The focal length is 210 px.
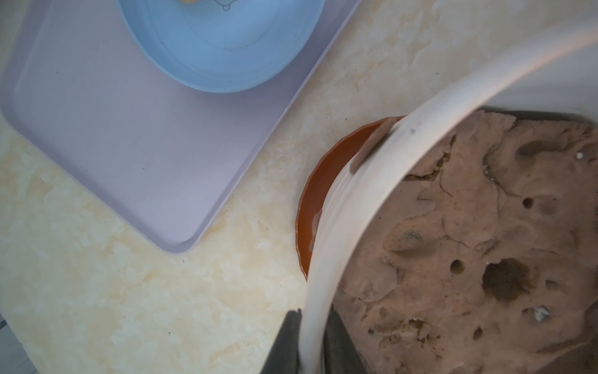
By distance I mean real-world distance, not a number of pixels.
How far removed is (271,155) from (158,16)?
0.520 feet

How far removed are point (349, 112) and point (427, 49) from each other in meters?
0.088

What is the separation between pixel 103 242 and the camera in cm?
24.9

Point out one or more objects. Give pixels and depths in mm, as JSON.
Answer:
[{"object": "rust-brown saucer", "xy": [306, 200], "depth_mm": 206}, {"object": "lilac tray", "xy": [113, 129], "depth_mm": 225}, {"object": "blue plate", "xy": [223, 48], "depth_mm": 202}]

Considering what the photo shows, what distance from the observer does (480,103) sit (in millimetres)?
50

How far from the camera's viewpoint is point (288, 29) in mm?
194

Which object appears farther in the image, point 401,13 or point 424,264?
point 401,13

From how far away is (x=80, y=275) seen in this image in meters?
0.259

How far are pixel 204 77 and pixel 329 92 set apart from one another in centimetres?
12.1

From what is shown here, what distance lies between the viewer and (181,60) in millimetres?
200

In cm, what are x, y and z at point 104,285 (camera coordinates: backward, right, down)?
(-25.9, -24.8, 10.5)

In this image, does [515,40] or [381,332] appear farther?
[515,40]

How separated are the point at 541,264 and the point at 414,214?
0.066 metres

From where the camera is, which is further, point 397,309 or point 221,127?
point 221,127

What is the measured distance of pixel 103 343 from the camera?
0.898 feet

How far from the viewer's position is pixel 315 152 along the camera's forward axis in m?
0.217

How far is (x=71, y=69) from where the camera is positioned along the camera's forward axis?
0.218m

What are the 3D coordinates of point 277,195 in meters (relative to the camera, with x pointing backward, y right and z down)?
(-0.227, -0.029, 0.001)
